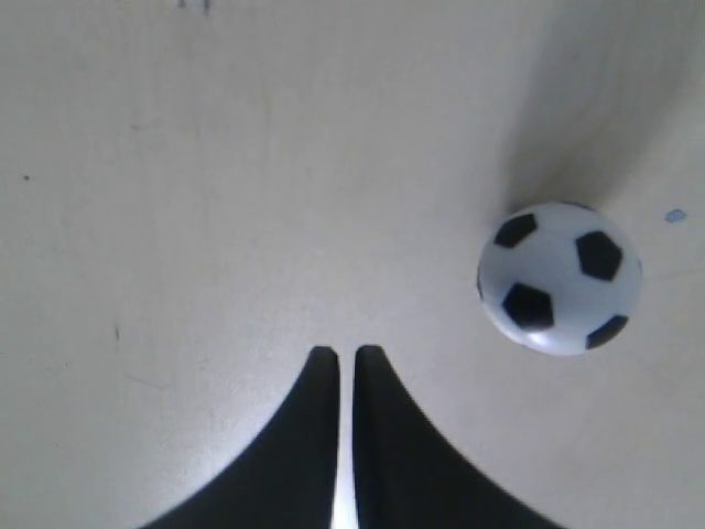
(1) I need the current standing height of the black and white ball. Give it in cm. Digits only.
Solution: 3.5
